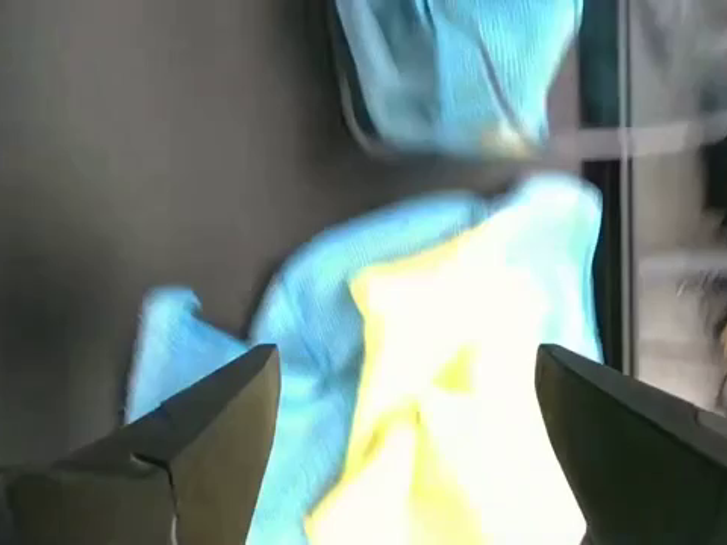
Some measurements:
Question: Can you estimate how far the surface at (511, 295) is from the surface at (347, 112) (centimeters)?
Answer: 13.5 cm.

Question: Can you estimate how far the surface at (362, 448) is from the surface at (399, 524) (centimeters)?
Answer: 4.1 cm.

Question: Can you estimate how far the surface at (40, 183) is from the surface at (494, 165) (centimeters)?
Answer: 23.2 cm.

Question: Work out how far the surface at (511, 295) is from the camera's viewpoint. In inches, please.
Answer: 10.9 in.

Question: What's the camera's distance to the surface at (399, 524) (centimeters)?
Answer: 22.2 cm.

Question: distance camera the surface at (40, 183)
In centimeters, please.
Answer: 17.8 cm.

